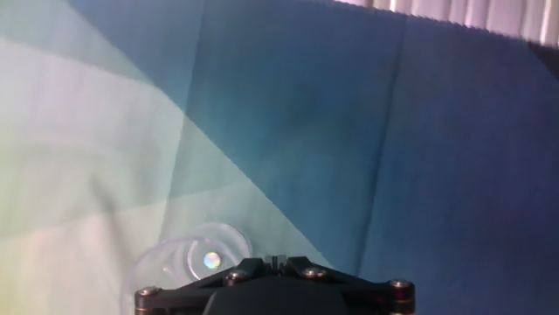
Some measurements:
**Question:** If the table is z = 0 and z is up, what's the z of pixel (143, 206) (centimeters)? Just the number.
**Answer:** 0.0

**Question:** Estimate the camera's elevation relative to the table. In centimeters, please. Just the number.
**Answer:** 40.3

